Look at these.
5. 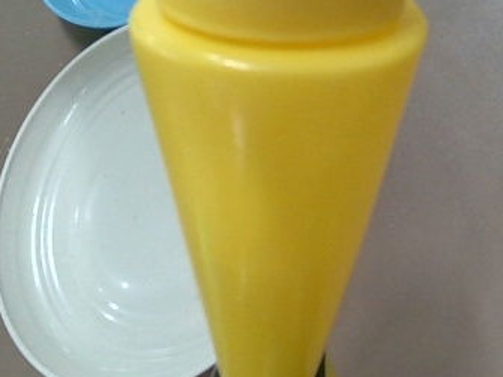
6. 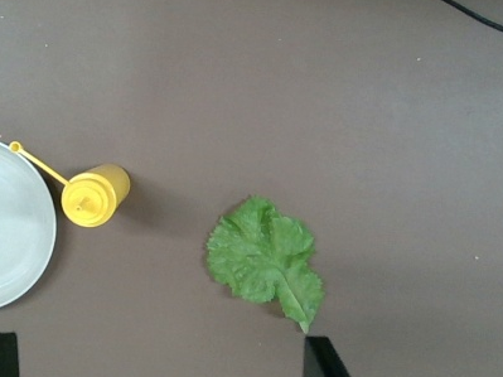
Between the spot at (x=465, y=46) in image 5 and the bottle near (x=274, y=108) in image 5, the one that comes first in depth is the bottle near (x=274, y=108) in image 5.
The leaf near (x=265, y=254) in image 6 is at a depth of 57.5 cm.
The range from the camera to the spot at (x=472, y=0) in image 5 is 26.4 cm.
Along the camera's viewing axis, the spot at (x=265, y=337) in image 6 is 59.8 cm out.
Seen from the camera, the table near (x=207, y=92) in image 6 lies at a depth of 55.7 cm.
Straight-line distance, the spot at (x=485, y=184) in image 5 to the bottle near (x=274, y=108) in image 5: 19.5 cm.
